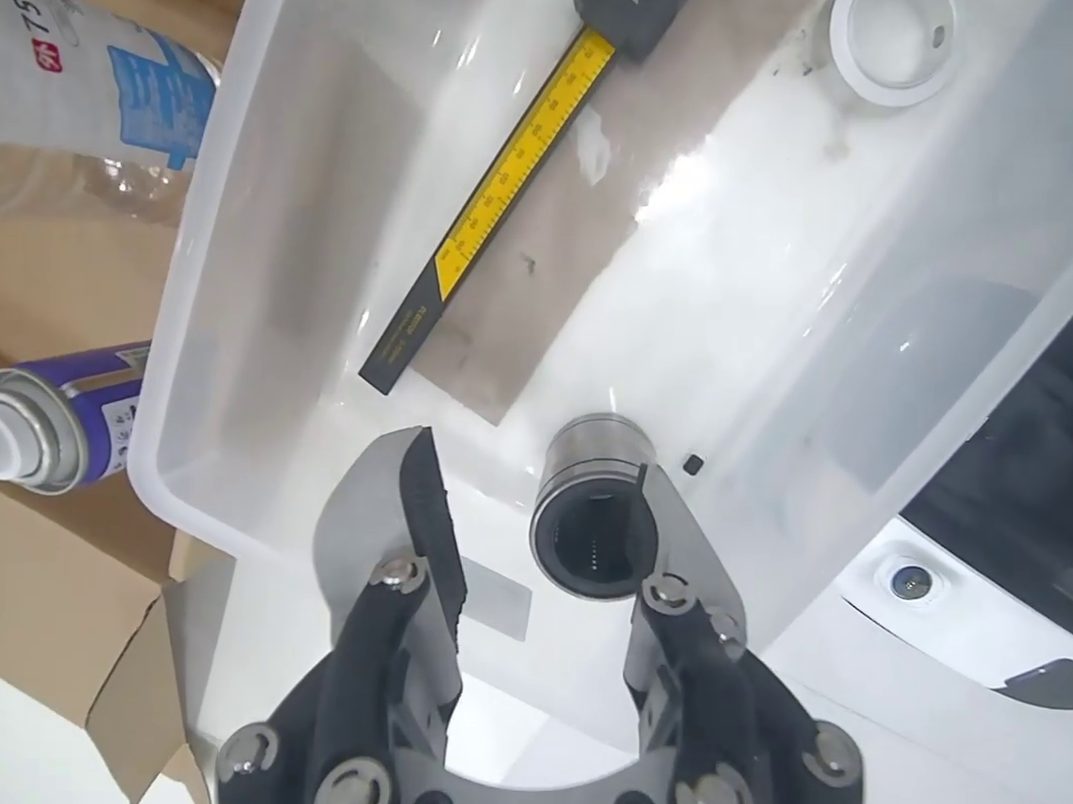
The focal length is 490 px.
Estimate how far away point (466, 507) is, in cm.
24.6
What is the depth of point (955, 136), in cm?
16.5
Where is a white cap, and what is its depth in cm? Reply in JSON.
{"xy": [8, 444], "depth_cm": 13.9}
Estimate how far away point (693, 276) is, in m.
0.195
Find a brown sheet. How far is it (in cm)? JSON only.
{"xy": [658, 109], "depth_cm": 17.4}
